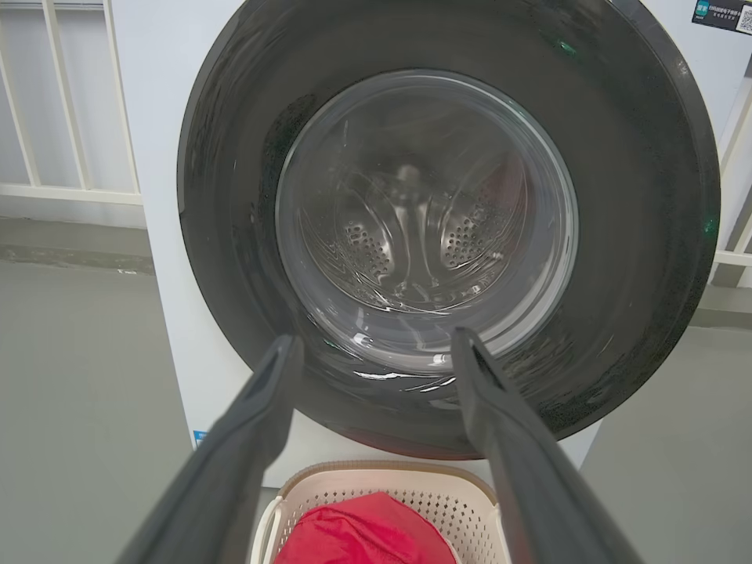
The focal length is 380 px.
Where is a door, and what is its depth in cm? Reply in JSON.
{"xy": [233, 203], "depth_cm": 37.4}
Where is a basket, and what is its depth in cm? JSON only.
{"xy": [389, 473], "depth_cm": 50.0}
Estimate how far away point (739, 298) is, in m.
1.280
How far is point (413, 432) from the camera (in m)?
0.441
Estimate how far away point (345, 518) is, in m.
0.435
